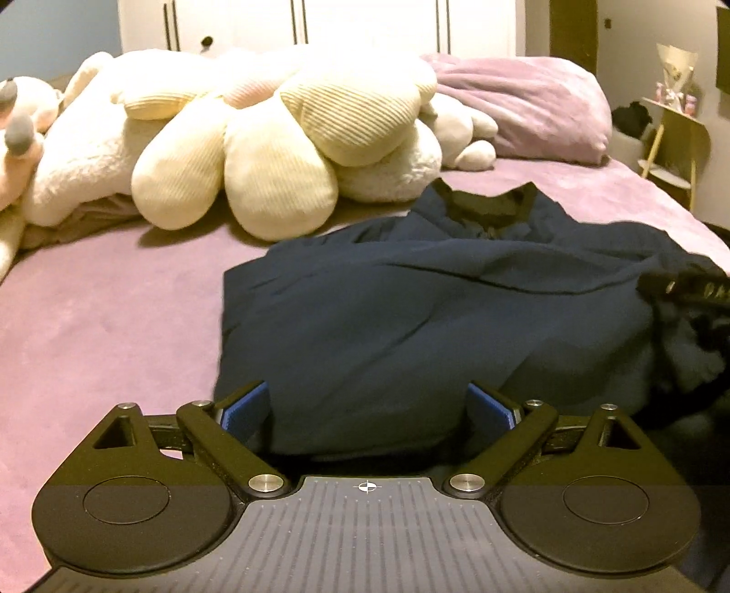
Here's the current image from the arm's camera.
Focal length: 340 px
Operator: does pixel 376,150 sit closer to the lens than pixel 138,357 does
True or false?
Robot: False.
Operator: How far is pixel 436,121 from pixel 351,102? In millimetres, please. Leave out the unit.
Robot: 211
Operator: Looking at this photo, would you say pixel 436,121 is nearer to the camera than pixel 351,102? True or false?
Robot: False.
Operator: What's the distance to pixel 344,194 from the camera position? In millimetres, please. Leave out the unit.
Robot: 441
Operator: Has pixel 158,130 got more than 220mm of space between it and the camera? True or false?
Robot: True.
